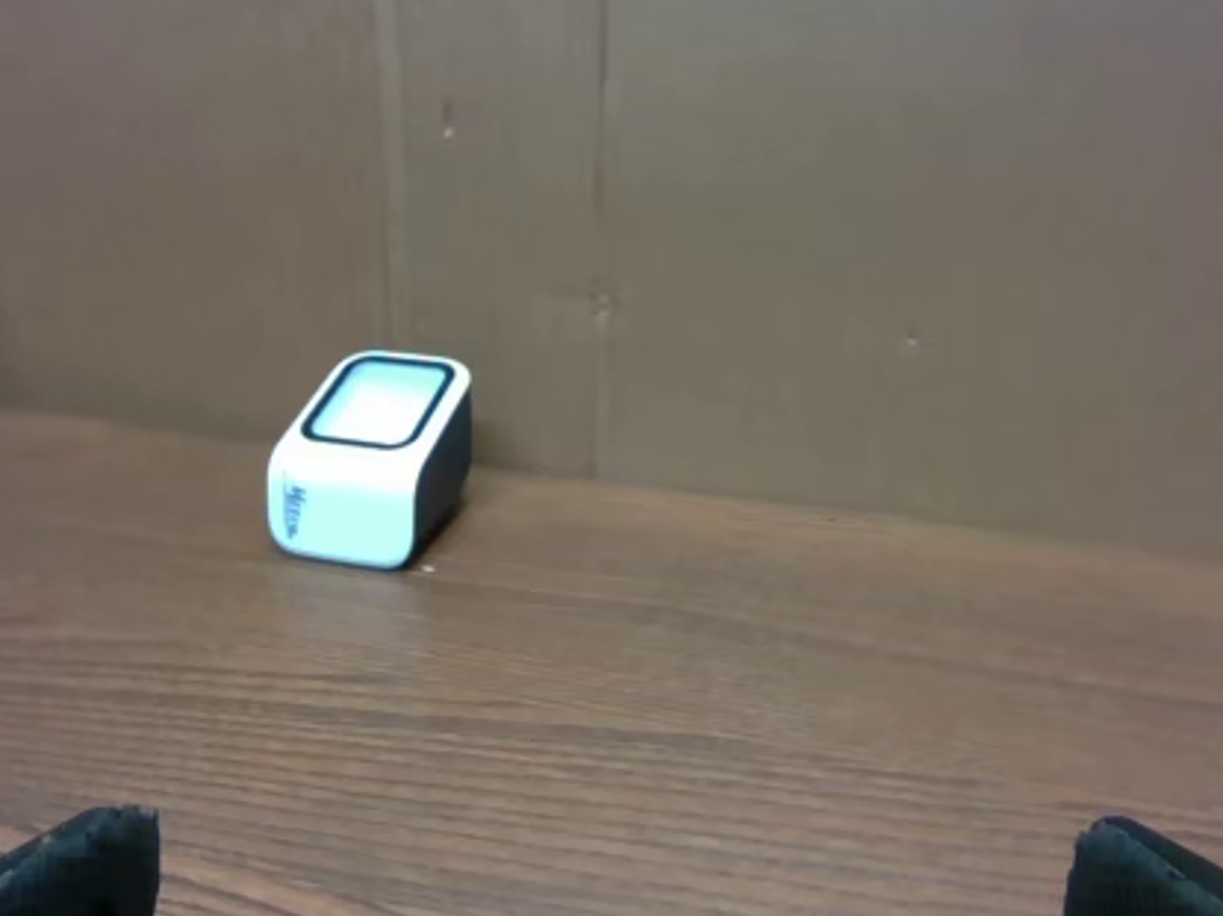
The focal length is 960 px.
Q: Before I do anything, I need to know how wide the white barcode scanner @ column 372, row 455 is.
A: about 0.11 meters
